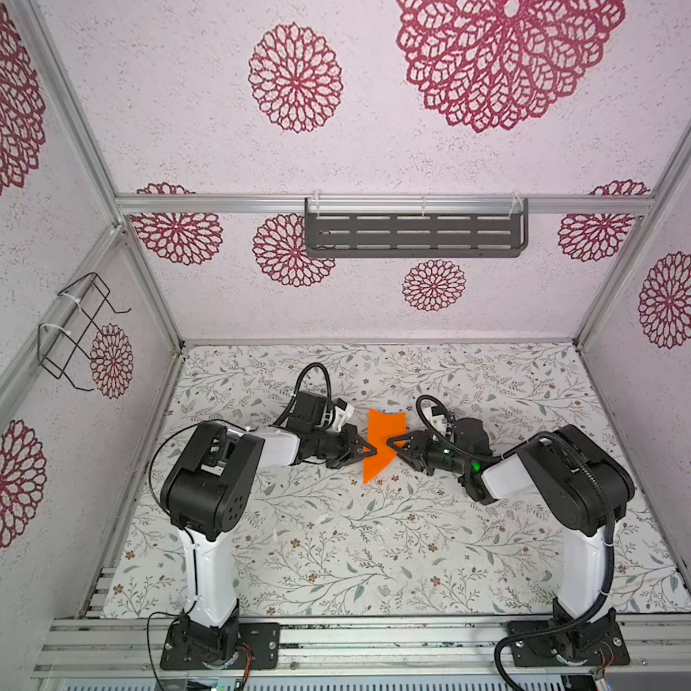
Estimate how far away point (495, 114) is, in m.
0.831
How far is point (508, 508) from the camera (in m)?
0.923
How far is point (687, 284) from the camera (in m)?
0.896
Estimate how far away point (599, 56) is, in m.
0.762
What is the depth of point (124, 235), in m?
0.968
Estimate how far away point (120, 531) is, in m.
0.909
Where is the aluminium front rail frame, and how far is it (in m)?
(73, 646), 0.765 m
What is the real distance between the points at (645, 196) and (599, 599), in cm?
85.4
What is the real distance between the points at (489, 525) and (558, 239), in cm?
69.7
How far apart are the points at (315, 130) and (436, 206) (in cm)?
29.8
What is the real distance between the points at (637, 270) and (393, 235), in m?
0.613
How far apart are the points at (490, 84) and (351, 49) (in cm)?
26.1
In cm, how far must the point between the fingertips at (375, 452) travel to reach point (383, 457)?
2.3
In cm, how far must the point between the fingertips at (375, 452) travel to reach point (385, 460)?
3.1
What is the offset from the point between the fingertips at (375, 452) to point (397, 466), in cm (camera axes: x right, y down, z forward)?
5.0, 3.3, 1.1
